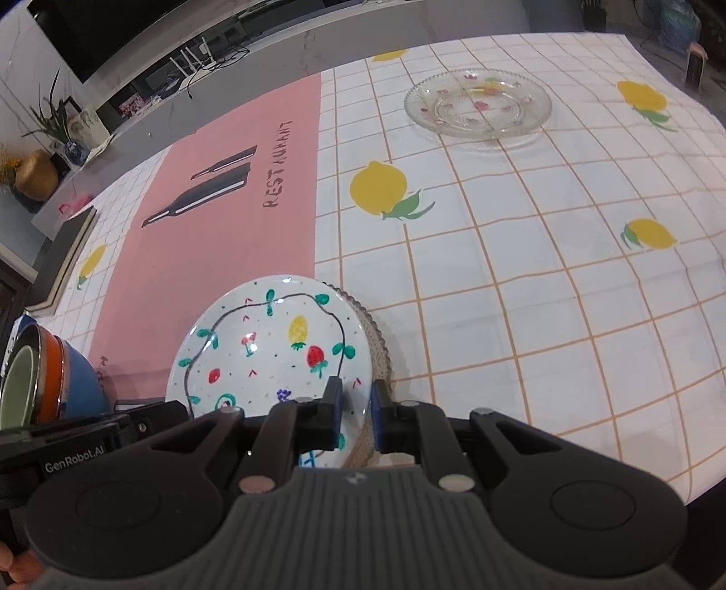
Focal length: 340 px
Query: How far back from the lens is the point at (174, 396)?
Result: Approximately 193 mm
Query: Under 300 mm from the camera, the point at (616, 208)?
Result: Yes
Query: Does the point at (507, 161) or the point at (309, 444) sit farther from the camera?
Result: The point at (507, 161)
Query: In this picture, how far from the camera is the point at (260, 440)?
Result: Approximately 73 mm
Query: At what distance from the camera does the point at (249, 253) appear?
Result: Approximately 282 mm
